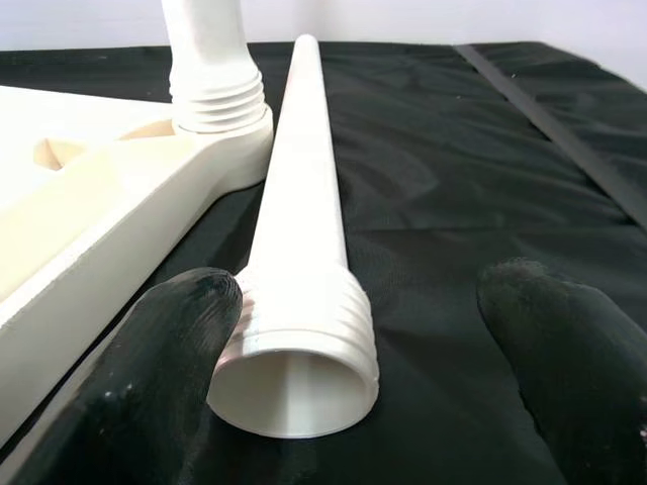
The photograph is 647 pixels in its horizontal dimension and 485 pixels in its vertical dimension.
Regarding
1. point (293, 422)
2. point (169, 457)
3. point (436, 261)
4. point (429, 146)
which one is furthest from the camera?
point (429, 146)

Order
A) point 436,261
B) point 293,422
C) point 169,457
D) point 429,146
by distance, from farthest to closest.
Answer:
point 429,146 > point 436,261 > point 293,422 > point 169,457

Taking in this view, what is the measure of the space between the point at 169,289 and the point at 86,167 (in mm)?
172

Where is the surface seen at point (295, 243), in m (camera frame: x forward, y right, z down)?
(0.138, -0.011, 0.002)

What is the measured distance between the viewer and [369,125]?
0.322m

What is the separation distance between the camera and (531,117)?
34.1 centimetres

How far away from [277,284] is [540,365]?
6.6 centimetres

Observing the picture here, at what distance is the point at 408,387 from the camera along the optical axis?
130 millimetres

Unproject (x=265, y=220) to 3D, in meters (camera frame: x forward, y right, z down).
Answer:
(0.161, -0.025, -0.007)

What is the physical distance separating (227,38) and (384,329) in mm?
174

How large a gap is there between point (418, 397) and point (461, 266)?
0.249ft

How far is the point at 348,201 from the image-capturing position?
0.760 ft

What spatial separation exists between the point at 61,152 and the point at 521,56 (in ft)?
1.542

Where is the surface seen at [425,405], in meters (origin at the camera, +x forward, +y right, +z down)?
(0.124, 0.029, 0.051)

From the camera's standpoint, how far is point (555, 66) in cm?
44.0

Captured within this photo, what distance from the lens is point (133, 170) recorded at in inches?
9.12

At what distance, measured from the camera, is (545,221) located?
0.699 feet

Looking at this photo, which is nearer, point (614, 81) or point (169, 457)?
point (169, 457)

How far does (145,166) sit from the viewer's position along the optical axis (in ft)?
0.758

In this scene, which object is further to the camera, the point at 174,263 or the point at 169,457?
the point at 174,263

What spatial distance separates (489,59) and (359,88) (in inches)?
7.00

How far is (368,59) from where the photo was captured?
476mm

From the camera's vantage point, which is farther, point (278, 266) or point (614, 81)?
point (614, 81)
